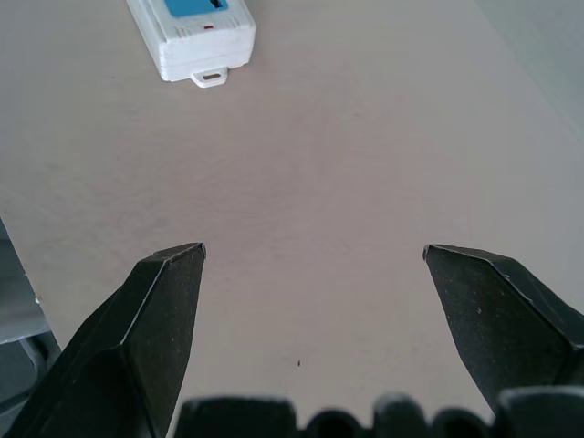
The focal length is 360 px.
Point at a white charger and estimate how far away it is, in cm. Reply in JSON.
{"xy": [197, 38], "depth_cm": 20.1}
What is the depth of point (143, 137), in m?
0.22
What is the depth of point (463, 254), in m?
0.08
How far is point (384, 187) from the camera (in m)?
0.26
